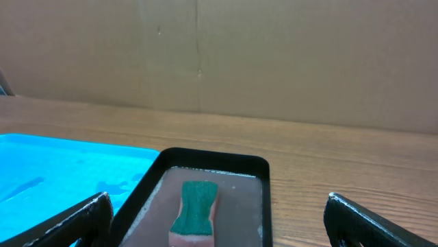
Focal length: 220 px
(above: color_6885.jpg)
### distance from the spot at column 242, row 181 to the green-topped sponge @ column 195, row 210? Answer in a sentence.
The actual distance between the spot at column 242, row 181 and the green-topped sponge @ column 195, row 210 is close to 5 inches.

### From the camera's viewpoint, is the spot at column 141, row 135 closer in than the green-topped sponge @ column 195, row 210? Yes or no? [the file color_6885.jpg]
No

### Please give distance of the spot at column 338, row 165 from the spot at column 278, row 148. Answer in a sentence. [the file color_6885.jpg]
The distance of the spot at column 338, row 165 from the spot at column 278, row 148 is about 5 inches.

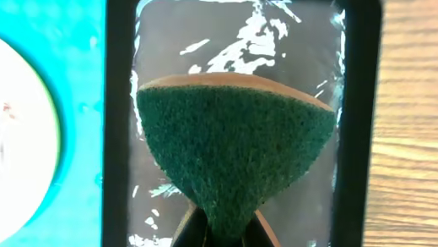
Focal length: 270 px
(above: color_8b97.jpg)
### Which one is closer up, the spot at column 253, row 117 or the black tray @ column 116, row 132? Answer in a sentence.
Comparing how far the spot at column 253, row 117 and the black tray @ column 116, row 132 are from the camera, the nearer is the spot at column 253, row 117.

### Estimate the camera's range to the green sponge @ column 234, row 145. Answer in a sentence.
Seen from the camera, the green sponge @ column 234, row 145 lies at a depth of 3 inches.

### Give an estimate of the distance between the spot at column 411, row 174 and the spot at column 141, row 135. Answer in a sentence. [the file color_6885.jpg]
The distance from the spot at column 411, row 174 to the spot at column 141, row 135 is 22 inches.

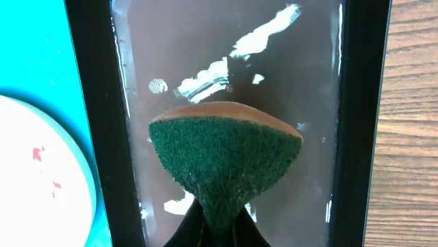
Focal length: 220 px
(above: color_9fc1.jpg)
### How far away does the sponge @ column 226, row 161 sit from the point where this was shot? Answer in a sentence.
In camera coordinates, the sponge @ column 226, row 161 has a depth of 3 inches.

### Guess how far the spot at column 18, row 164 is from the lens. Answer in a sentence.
Relative to the camera, the spot at column 18, row 164 sits at a depth of 8 inches.

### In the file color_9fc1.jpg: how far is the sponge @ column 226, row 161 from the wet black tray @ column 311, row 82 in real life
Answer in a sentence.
The straight-line distance between the wet black tray @ column 311, row 82 and the sponge @ column 226, row 161 is 5 inches.

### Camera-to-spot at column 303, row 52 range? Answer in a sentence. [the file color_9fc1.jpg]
Relative to the camera, the spot at column 303, row 52 sits at a depth of 6 inches.

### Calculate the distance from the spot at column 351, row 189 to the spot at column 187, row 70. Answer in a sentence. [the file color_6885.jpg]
The distance separating the spot at column 351, row 189 and the spot at column 187, row 70 is roughly 18 inches.

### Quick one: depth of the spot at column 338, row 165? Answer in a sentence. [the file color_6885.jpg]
Seen from the camera, the spot at column 338, row 165 lies at a depth of 17 inches.

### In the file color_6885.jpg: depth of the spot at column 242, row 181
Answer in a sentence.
The estimated depth of the spot at column 242, row 181 from the camera is 15 inches.

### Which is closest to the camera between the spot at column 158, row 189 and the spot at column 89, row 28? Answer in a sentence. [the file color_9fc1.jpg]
Looking at the spot at column 158, row 189 and the spot at column 89, row 28, the camera sits closer to the spot at column 89, row 28.

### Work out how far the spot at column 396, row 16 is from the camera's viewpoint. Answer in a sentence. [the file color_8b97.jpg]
The camera sees the spot at column 396, row 16 at a depth of 9 inches.

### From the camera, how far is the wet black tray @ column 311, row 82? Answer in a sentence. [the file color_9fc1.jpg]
Judging by eye, the wet black tray @ column 311, row 82 is 7 inches from the camera.

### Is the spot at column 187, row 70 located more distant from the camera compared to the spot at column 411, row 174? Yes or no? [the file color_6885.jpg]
Yes

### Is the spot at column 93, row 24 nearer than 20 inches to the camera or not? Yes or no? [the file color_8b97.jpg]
Yes

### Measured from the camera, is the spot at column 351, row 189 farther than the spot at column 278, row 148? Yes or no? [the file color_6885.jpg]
No

